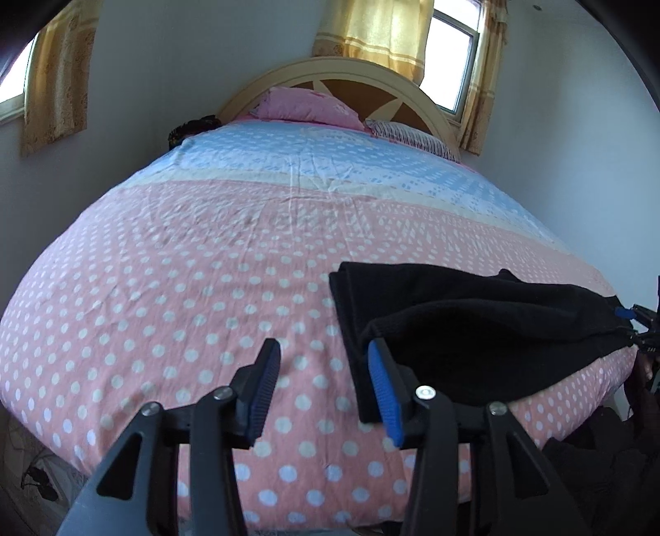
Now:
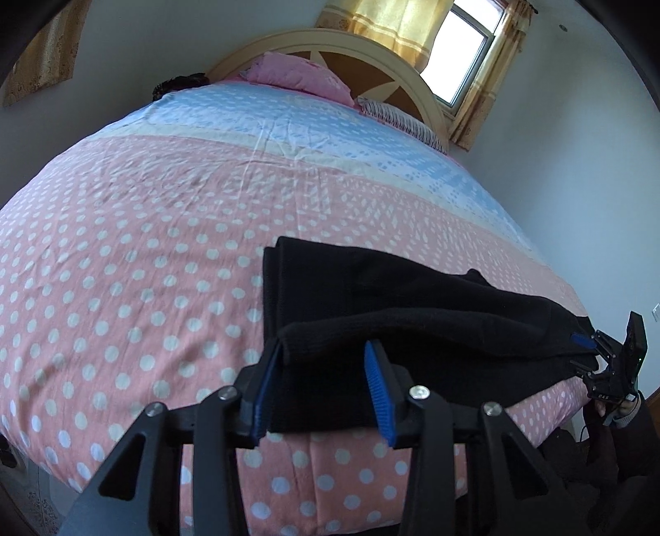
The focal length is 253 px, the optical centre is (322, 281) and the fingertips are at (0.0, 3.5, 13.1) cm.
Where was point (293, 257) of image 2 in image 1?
[359, 279]
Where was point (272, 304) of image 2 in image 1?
[348, 320]
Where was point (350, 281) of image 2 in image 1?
[407, 293]
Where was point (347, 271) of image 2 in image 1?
[404, 285]
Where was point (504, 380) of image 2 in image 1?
[544, 362]
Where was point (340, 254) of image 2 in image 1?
[394, 271]
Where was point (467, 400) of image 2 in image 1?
[511, 382]
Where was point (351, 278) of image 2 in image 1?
[408, 290]
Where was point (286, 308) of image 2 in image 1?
[361, 320]
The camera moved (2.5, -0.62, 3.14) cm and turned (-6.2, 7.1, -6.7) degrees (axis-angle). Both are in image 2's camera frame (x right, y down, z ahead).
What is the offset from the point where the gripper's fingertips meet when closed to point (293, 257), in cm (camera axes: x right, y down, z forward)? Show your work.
In image 1: (359, 279)
Lens distortion: small
Corrected for the turn = (359, 279) rotated by (6.2, -7.1, 6.7) degrees = (329, 254)
Disparity in x = 329 - 293 = 36 px
Pixels from centre = 329 - 322 = 7 px
Depth = (focal length * move right - pixels from centre * move ahead) / disparity = (253 * 2.5 - 7 * 3.14) / 36 = (632.5 - 21.98) / 36 = 610.52 / 36 = 17.0 cm
Right of the camera = (x - centre x) * depth / focal length = (293 - 322) * 17.0 / 253 = -1.9 cm
Down from the camera = (y - centre y) * depth / focal length = (257 - 281) * 17.0 / 253 = -1.6 cm
Offset = (right, down, depth) - fingertips = (-1.9, -1.6, 17.0) - (0.0, 3.5, 13.1) = (-1.9, -5.1, 3.9) cm
Is that point where the fingertips would close? no
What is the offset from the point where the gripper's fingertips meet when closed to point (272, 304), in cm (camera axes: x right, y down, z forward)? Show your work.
In image 1: (348, 320)
Lens distortion: small
Corrected for the turn = (348, 320) rotated by (6.2, -7.1, 6.7) degrees = (313, 293)
Disparity in x = 313 - 272 = 41 px
Pixels from centre = 313 - 322 = -9 px
Depth = (focal length * move right - pixels from centre * move ahead) / disparity = (253 * 2.5 - (-9) * 3.14) / 41 = (632.5 - (-28.26)) / 41 = 660.76 / 41 = 16.1 cm
Right of the camera = (x - centre x) * depth / focal length = (272 - 322) * 16.1 / 253 = -3.2 cm
Down from the camera = (y - centre y) * depth / focal length = (304 - 281) * 16.1 / 253 = 1.5 cm
Offset = (right, down, depth) - fingertips = (-3.2, 1.5, 16.1) - (0.0, 3.5, 13.1) = (-3.2, -2.0, 3.0) cm
Is that point where the fingertips would close? no
